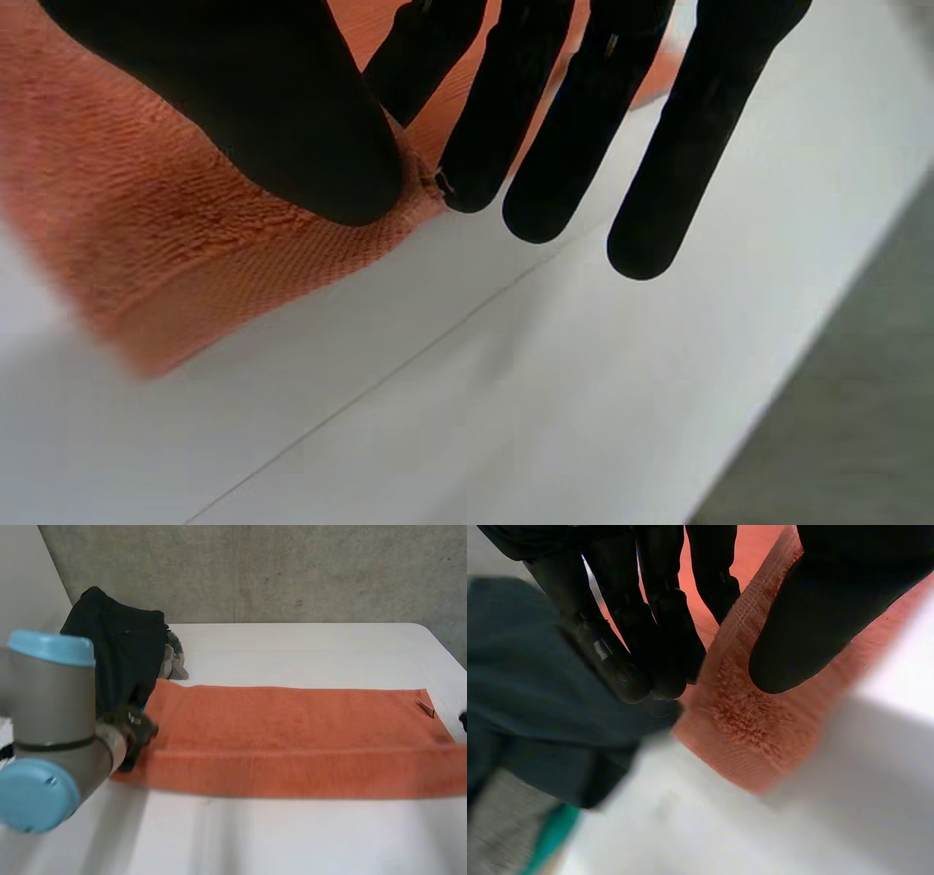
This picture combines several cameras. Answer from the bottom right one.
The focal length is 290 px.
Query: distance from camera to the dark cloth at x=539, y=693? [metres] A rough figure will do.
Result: 0.25 metres
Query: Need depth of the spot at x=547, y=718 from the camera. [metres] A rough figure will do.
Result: 0.25 metres
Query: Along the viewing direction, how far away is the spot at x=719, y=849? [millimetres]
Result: 199 millimetres
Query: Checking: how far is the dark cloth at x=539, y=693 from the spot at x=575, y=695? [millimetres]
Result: 33 millimetres
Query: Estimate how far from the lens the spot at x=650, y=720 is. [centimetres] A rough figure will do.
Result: 26 centimetres
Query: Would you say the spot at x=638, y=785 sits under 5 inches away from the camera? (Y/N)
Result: N
